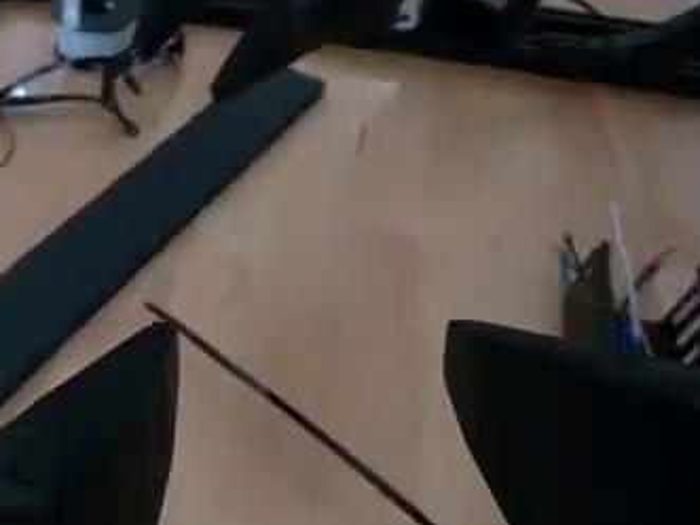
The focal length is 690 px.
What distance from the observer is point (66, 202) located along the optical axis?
37.0cm

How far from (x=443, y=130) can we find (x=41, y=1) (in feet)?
1.069

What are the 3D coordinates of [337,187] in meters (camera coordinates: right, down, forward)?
(-0.009, -0.045, 0.413)

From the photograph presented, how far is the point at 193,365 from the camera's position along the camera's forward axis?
31.4 cm

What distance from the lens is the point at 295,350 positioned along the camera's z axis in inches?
13.03

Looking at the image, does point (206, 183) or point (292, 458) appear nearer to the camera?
point (292, 458)

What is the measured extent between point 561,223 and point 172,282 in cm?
23.1

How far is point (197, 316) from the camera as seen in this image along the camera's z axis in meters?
0.333

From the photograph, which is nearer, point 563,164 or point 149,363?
point 149,363

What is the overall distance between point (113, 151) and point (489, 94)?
10.62 inches

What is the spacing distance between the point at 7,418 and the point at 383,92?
1.068 feet

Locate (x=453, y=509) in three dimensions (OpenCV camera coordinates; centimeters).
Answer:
(4.1, 10.1, 29.3)

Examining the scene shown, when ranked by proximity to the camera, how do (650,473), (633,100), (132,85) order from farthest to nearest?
(633,100) > (132,85) > (650,473)

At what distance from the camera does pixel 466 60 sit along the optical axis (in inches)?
20.69

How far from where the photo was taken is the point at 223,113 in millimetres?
438

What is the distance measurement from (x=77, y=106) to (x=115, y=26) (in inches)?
2.51

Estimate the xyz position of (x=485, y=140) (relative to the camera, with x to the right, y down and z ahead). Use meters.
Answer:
(0.088, -0.081, 0.466)

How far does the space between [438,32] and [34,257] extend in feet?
1.102

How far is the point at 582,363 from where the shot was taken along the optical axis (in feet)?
0.274

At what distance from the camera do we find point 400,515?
287 mm

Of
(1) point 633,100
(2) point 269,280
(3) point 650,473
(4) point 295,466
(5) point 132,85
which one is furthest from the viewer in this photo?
(1) point 633,100

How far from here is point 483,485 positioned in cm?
30.2
